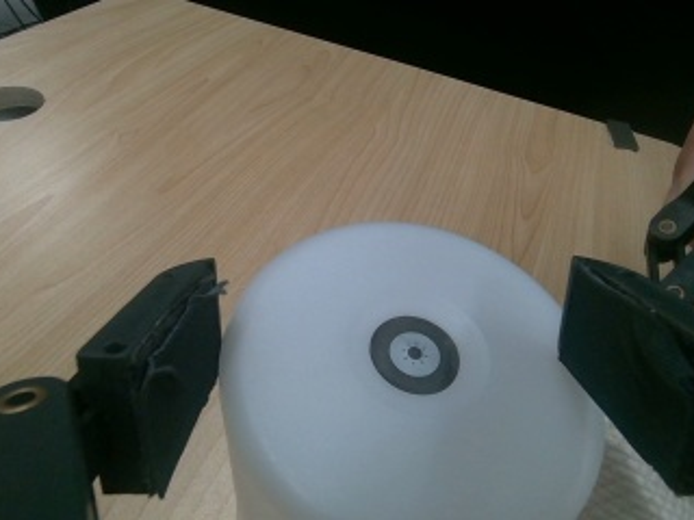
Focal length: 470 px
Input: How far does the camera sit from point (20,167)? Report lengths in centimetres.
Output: 30 centimetres
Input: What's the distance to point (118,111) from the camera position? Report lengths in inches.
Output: 14 inches
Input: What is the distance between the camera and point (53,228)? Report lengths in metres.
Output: 0.27 metres
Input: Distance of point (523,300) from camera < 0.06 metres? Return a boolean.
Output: False
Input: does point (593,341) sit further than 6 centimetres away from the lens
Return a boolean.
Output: True
